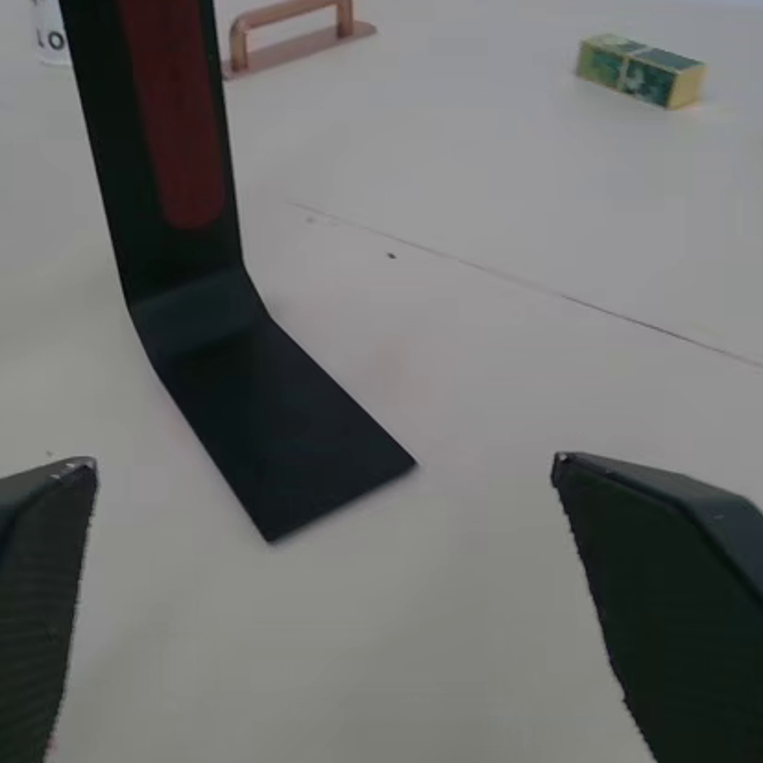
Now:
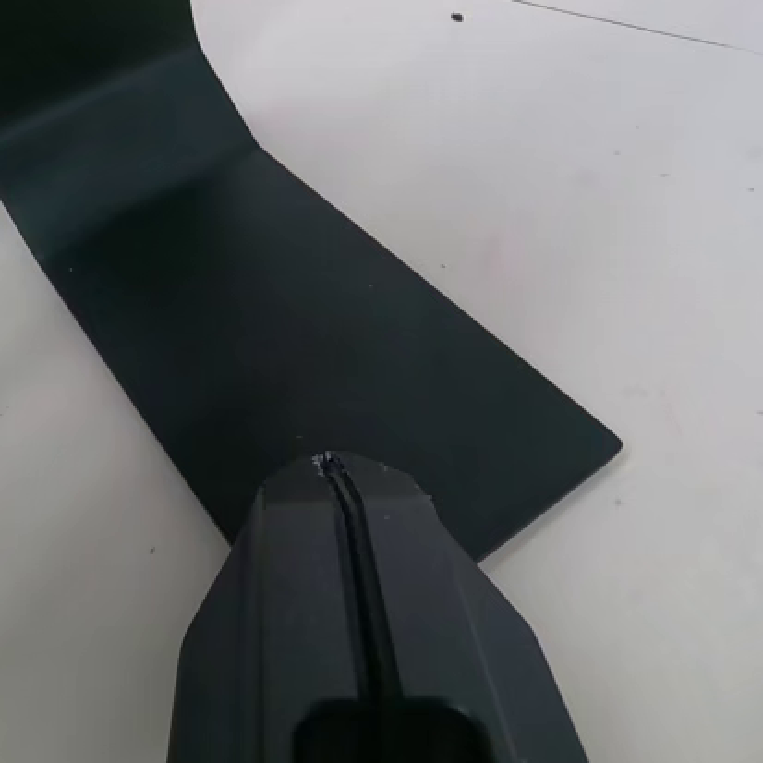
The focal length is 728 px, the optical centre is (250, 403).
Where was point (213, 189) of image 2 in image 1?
[243, 340]
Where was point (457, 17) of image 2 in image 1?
[392, 256]
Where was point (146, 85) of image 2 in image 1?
[214, 285]
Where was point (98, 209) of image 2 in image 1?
[182, 345]
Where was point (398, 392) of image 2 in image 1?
[321, 440]
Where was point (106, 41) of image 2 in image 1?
[196, 263]
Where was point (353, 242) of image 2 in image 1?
[312, 371]
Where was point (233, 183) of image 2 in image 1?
[254, 338]
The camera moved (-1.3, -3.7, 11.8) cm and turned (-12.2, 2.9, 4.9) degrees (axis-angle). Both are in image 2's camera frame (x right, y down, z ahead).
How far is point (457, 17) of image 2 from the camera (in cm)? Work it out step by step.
Match in image 1: (392, 256)
Lens distortion: small
With the camera's turn undone = (392, 256) rotated by (12.2, -2.9, -4.9) degrees = (342, 76)
Disparity in x = 342 - 457 = -115 px
Pixels from centre = 342 - 250 = 92 px
Depth = (focal length * move right - pixels from centre * move ahead) / disparity = (728 * (-1.3) - 92 * 11.8) / (-115) = (-946.4 - 1085.6) / (-115) = -2032 / (-115) = 17.7 cm
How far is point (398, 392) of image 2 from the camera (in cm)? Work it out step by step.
Match in image 1: (321, 440)
Lens distortion: small
With the camera's turn undone = (321, 440) rotated by (12.2, -2.9, -4.9) degrees = (281, 279)
Disparity in x = 281 - 398 = -117 px
Pixels from centre = 281 - 250 = 31 px
Depth = (focal length * move right - pixels from centre * move ahead) / disparity = (728 * (-1.3) - 31 * 11.8) / (-117) = (-946.4 - 365.8) / (-117) = -1312.2 / (-117) = 11.2 cm
